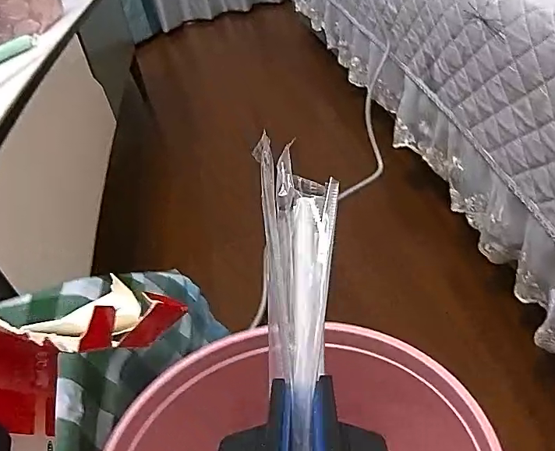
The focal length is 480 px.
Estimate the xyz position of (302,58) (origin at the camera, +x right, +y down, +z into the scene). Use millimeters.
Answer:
(73, -528, 1453)

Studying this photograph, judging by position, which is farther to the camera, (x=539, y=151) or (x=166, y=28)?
(x=166, y=28)

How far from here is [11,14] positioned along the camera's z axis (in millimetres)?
700

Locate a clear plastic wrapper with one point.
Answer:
[297,267]

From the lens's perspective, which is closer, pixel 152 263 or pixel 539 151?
pixel 539 151

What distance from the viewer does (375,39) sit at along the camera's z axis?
33.07 inches

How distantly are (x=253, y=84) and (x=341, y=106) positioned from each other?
1.069ft

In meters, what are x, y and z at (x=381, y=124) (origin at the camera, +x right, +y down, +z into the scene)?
(0.233, -0.232, 1.054)

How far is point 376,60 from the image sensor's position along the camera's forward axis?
85.4 cm

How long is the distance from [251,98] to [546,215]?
0.971m

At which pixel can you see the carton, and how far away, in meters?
(12, 384), 0.162 meters

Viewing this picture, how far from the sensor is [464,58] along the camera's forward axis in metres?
0.534

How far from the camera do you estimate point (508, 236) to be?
1.800 ft

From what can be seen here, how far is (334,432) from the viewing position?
0.093 meters

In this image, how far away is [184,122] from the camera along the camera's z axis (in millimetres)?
1273

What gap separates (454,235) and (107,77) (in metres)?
0.735

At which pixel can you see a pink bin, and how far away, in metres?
(176,415), 0.314 metres

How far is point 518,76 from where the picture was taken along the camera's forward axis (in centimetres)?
43.5

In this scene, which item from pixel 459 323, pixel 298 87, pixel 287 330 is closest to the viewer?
pixel 287 330

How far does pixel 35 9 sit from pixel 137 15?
1.302 m
